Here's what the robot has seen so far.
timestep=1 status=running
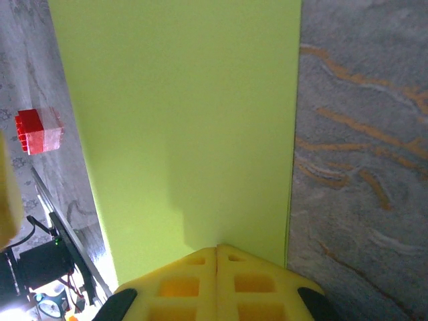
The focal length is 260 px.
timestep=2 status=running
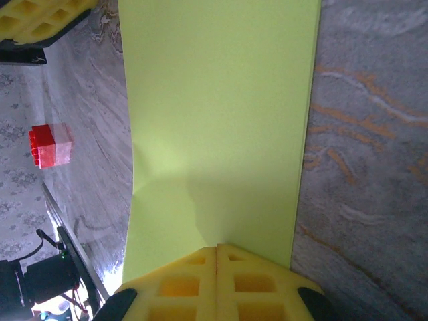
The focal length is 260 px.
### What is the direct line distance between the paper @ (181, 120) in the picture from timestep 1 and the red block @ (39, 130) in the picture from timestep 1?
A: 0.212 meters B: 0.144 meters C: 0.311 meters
C: 0.311 meters

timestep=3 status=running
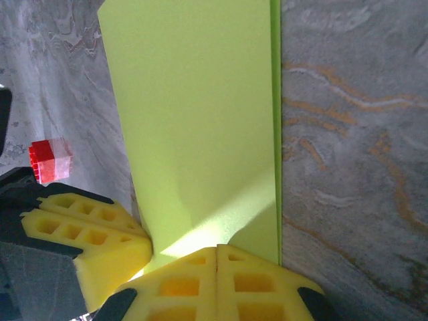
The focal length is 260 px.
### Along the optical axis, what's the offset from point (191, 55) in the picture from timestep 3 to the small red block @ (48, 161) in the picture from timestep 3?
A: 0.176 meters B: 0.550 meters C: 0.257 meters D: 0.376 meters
C: 0.257 meters

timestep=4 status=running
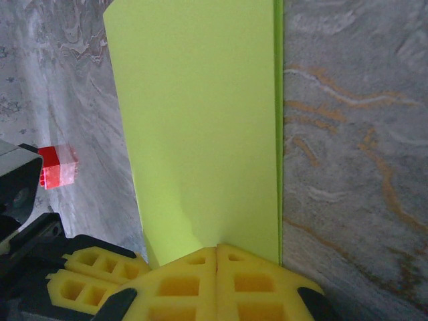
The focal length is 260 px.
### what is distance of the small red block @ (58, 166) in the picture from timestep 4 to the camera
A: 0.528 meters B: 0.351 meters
B: 0.351 meters

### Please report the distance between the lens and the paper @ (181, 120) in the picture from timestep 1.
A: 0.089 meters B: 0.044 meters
A: 0.089 meters

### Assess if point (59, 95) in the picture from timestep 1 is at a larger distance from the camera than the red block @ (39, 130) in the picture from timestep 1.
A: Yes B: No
B: No

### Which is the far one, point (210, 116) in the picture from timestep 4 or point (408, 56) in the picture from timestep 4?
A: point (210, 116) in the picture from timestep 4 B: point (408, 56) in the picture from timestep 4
A: point (210, 116) in the picture from timestep 4

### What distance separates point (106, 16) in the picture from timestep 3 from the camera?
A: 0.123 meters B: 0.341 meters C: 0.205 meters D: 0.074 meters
A: 0.123 meters

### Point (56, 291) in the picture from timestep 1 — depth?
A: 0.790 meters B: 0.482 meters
A: 0.790 meters

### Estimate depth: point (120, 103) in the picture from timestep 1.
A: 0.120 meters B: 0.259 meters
A: 0.120 meters

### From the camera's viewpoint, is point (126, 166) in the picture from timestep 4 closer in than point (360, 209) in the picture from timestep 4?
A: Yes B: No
B: No

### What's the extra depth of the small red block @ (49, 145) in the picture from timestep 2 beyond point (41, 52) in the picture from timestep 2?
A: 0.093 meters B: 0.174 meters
B: 0.174 meters

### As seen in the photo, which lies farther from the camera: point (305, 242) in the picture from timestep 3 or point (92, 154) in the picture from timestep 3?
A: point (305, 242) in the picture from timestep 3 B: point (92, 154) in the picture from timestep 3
B: point (92, 154) in the picture from timestep 3

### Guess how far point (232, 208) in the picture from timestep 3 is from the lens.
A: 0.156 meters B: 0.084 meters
B: 0.084 meters

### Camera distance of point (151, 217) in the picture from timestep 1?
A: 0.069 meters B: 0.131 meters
B: 0.131 meters

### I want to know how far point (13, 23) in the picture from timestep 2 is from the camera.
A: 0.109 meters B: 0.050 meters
A: 0.109 meters

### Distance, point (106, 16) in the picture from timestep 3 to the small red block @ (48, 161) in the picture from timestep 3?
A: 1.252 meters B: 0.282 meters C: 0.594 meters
B: 0.282 meters

